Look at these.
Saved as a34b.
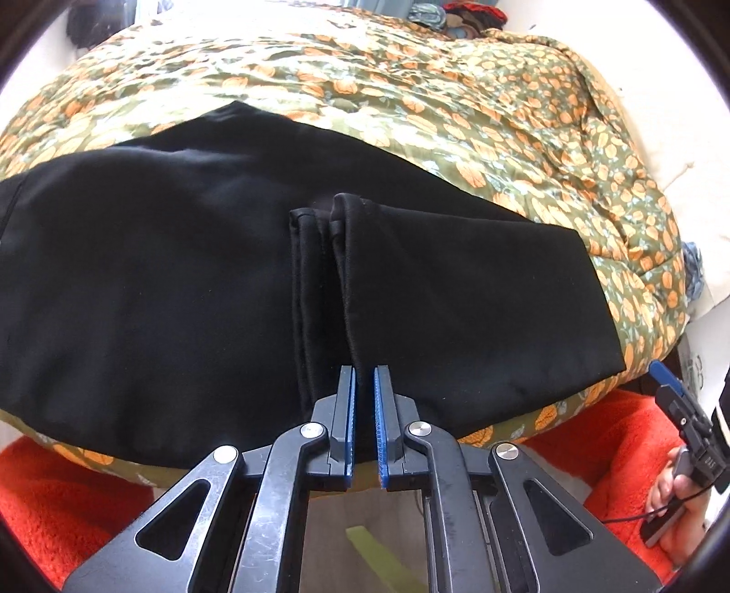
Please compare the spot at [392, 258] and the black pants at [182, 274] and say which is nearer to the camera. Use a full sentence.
Of the black pants at [182, 274] and the spot at [392, 258], the one nearer the lens is the black pants at [182, 274].

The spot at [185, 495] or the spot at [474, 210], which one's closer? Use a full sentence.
For the spot at [474, 210] versus the spot at [185, 495], closer to the camera is the spot at [185, 495].

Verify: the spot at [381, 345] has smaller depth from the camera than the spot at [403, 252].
Yes

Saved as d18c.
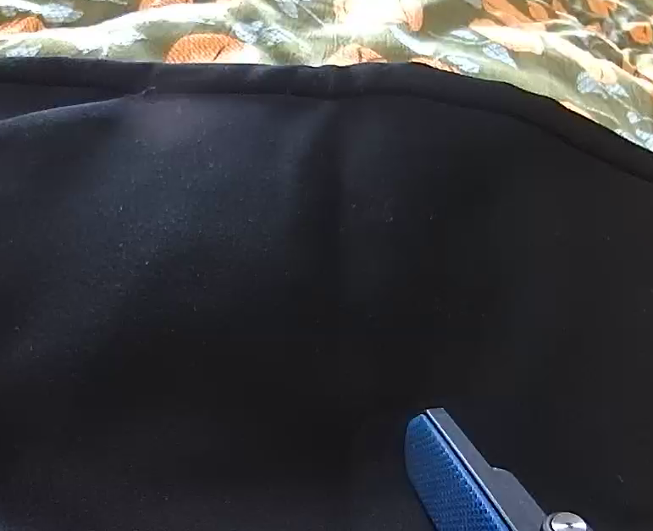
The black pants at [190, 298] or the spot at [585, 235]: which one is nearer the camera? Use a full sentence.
When the black pants at [190, 298] and the spot at [585, 235] are compared by distance to the camera, the closer is the black pants at [190, 298].

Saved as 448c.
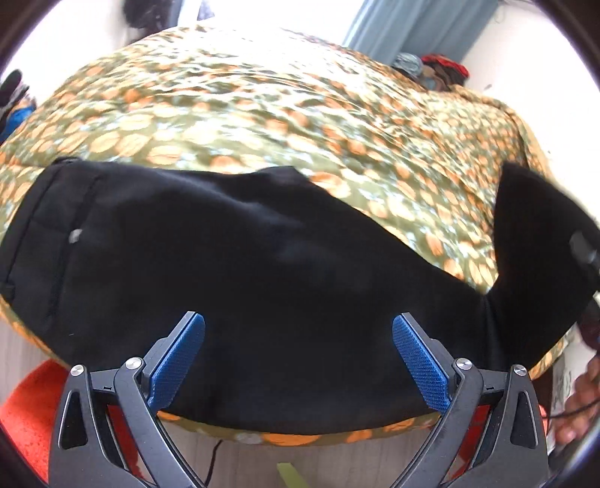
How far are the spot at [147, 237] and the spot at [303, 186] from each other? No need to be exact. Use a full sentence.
The actual distance between the spot at [147, 237] and the spot at [303, 186] is close to 158 millimeters.

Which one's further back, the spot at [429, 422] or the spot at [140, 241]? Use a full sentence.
Comparing the spot at [429, 422] with the spot at [140, 241], the object at greater depth is the spot at [429, 422].

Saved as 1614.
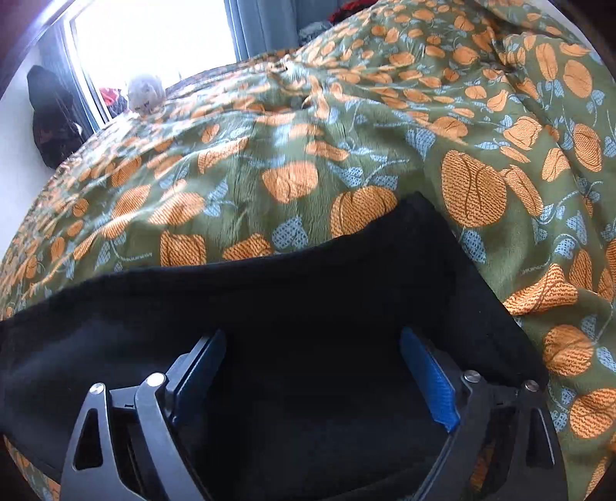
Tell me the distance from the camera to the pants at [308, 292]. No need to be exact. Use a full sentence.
The camera is separated from the pants at [308, 292] by 105 millimeters.

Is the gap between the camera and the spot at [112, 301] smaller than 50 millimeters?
No

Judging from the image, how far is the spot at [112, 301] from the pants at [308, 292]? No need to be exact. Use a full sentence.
Measured point to point, the spot at [112, 301] and the pants at [308, 292] are 119 millimeters apart.

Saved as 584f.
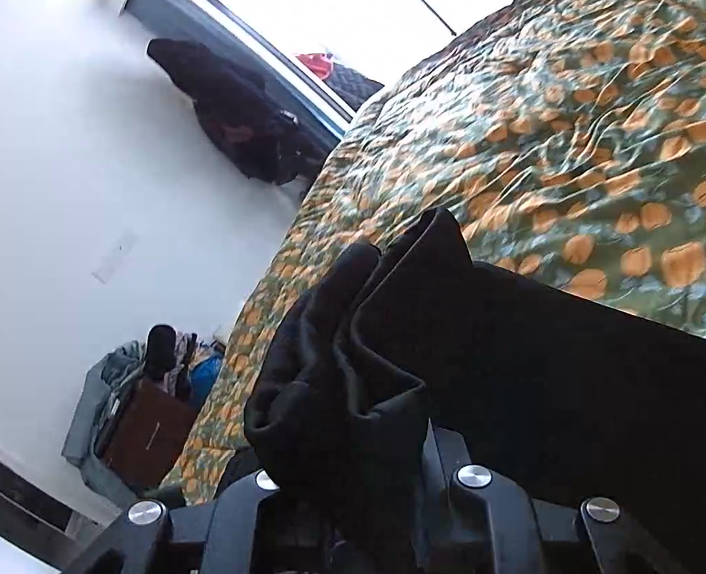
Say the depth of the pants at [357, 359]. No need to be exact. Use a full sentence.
From the viewpoint of this photo, the pants at [357, 359] are 112 millimeters away.

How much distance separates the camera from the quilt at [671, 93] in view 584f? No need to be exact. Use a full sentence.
Relative to the camera, the quilt at [671, 93] in view 584f sits at a depth of 400 millimeters.

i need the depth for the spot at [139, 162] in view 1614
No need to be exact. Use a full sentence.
The z-distance from the camera to the spot at [139, 162] in view 1614 is 232 millimeters.

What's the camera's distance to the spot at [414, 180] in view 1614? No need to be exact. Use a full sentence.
From the lens, the spot at [414, 180] in view 1614 is about 118 millimeters away.

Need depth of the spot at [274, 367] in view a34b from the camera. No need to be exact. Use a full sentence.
From the lens, the spot at [274, 367] in view a34b is about 122 millimeters away.

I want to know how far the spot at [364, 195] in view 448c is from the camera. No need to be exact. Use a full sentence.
The estimated depth of the spot at [364, 195] in view 448c from the camera is 315 millimeters.

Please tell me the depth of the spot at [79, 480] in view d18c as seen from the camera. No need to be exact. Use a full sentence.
The range from the camera to the spot at [79, 480] in view d18c is 88 millimeters.

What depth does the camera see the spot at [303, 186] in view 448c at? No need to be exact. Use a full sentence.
The z-distance from the camera to the spot at [303, 186] in view 448c is 236 millimeters.

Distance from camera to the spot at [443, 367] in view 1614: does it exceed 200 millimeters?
No

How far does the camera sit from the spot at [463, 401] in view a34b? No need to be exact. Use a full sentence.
The image puts the spot at [463, 401] in view a34b at a depth of 144 millimeters.

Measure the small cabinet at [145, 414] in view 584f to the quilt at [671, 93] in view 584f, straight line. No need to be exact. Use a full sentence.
The direct distance between the small cabinet at [145, 414] in view 584f and the quilt at [671, 93] in view 584f works out to 1883 millimeters.

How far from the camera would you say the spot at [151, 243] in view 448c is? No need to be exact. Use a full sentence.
The image puts the spot at [151, 243] in view 448c at a depth of 156 millimeters.

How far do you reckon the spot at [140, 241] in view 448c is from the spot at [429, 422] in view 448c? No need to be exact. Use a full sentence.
Measured point to point, the spot at [140, 241] in view 448c and the spot at [429, 422] in view 448c are 362 millimeters apart.

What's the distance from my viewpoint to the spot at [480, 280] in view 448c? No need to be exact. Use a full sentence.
Measured from the camera, the spot at [480, 280] in view 448c is 319 millimeters away.

